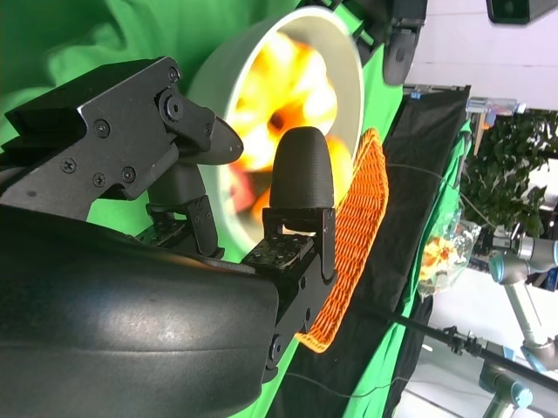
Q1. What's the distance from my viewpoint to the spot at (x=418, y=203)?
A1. Roughly 103.3 cm

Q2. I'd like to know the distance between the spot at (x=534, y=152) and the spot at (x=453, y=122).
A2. Roughly 382.1 cm

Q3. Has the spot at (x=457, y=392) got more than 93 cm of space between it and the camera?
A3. Yes

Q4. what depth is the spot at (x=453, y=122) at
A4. Roughly 113.3 cm

